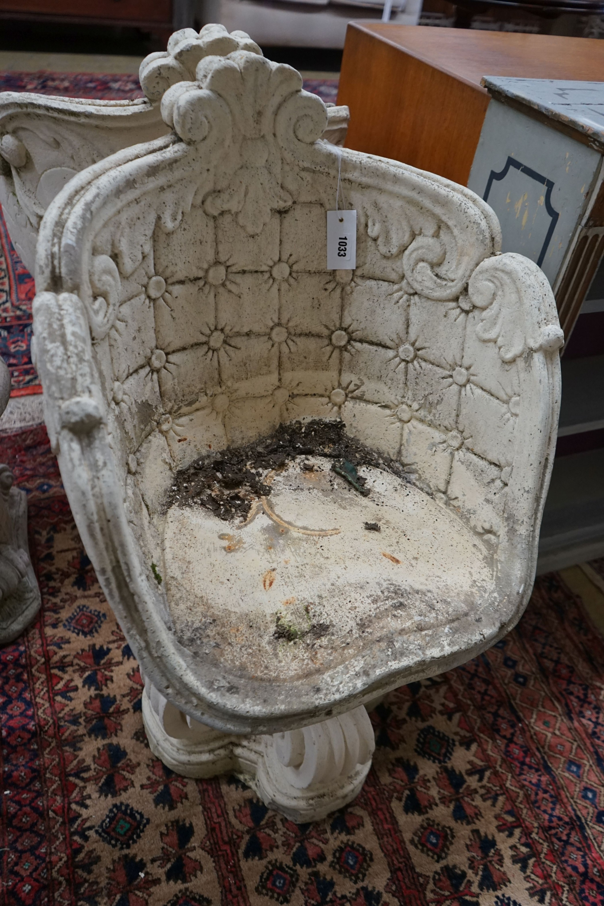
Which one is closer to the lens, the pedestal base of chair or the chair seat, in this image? chair seat
